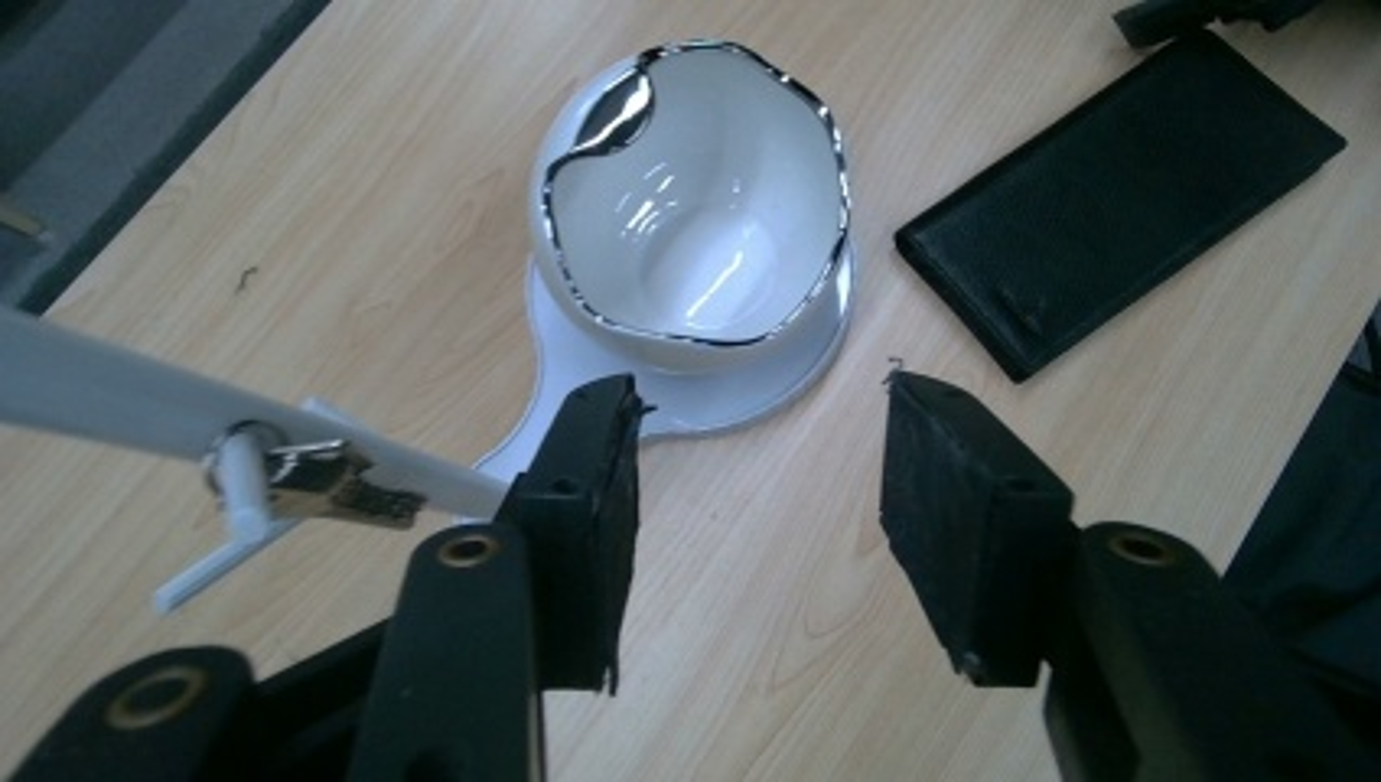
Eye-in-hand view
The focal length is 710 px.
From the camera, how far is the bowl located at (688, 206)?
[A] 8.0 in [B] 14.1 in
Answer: [B]
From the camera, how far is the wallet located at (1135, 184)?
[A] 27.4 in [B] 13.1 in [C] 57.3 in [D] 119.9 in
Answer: [B]
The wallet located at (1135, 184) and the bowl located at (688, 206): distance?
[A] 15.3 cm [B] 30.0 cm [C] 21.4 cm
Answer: [C]
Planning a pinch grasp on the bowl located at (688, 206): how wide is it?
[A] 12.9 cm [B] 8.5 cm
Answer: [A]
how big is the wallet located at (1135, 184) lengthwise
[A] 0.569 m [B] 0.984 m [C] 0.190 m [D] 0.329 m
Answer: [C]
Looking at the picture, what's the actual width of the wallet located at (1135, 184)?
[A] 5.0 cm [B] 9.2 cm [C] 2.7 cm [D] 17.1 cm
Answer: [B]
